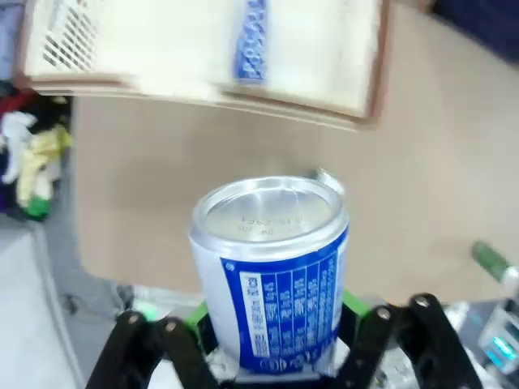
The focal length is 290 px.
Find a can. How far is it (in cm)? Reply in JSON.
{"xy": [269, 235], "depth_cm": 8.2}
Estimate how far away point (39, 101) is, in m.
1.025
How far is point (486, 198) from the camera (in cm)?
52.8
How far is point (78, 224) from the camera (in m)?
0.480
